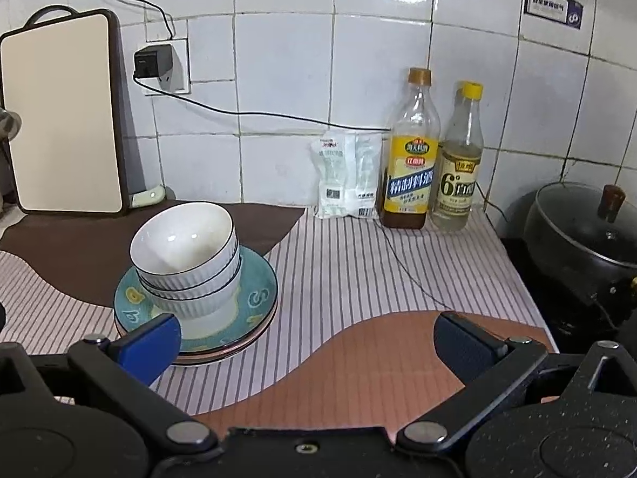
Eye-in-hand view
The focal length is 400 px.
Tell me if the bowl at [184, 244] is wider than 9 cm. yes
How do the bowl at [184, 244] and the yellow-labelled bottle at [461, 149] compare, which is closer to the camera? the bowl
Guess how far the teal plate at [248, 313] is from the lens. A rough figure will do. ~46 cm
